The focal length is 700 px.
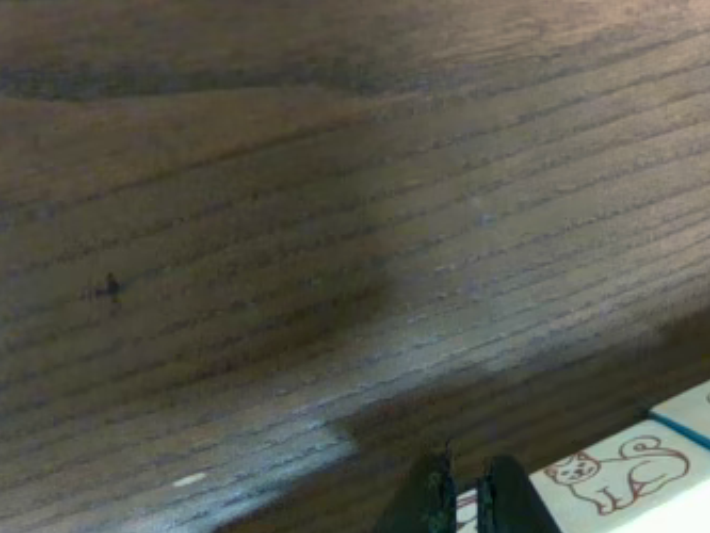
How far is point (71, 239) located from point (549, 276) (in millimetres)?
84

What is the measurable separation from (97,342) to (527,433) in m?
0.079

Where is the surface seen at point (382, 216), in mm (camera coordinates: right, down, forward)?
(5, -9, 127)

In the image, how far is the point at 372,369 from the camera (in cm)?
12.9

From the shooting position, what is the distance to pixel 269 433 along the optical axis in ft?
0.419

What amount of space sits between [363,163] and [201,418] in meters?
0.053

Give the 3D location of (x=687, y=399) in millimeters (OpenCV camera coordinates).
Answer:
(66, 26, 129)

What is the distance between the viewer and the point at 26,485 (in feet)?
0.409

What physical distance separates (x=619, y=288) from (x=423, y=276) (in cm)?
4.0

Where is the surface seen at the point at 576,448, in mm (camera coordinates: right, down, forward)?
(44, 36, 134)

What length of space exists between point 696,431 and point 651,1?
8.4 centimetres

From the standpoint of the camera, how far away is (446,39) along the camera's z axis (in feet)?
0.416

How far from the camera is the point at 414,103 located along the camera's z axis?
0.127m

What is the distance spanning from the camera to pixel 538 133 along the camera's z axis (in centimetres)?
12.9

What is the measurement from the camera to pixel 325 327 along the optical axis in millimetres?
128

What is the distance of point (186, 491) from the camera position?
0.417ft

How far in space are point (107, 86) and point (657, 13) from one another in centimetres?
10.4

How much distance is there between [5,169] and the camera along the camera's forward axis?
12.2 centimetres
